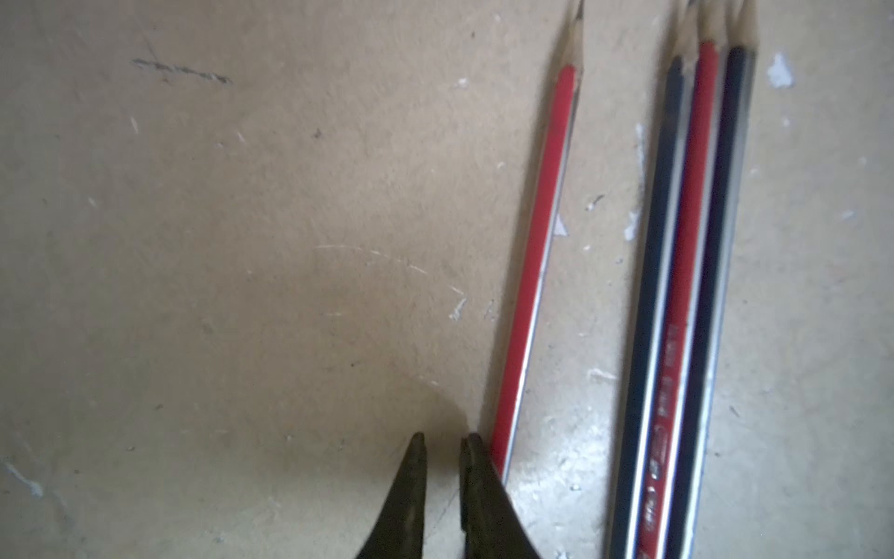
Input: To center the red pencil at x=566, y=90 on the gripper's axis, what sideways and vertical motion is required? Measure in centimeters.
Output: 3.4 centimeters to the right and 9.2 centimeters up
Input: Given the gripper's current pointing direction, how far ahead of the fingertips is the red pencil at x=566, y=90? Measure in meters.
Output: 0.039 meters
